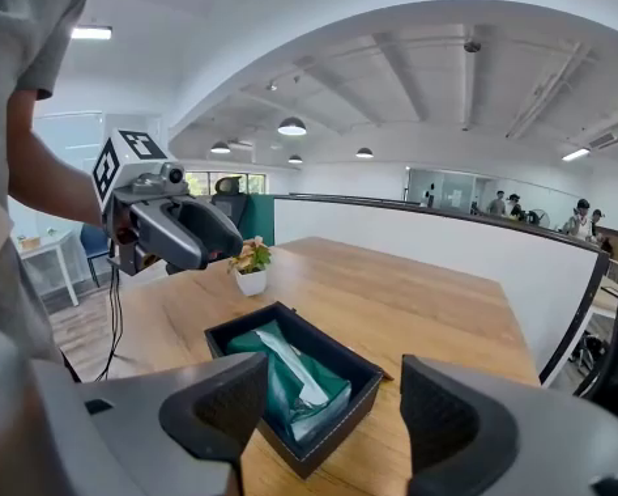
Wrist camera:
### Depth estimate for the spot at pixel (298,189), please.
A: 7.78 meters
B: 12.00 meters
A

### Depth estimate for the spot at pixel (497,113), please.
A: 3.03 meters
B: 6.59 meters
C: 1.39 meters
A

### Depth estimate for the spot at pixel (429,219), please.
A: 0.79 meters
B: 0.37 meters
A

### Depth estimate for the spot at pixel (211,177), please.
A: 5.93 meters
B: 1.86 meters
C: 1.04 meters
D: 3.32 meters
A

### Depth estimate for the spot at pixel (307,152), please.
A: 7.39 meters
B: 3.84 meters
A

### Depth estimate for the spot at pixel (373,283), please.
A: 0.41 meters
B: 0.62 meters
B

